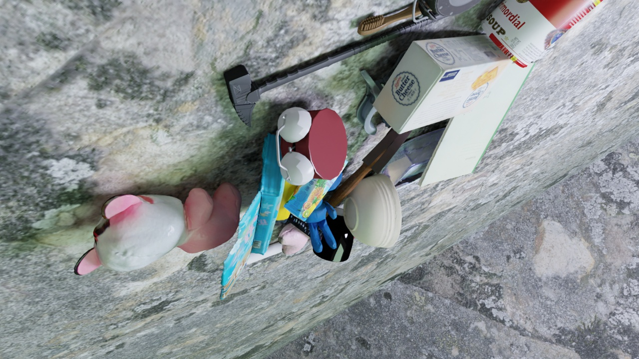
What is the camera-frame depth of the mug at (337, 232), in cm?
100.0
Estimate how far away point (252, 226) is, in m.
0.631
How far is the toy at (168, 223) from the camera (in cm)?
61.5
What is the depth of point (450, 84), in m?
0.596
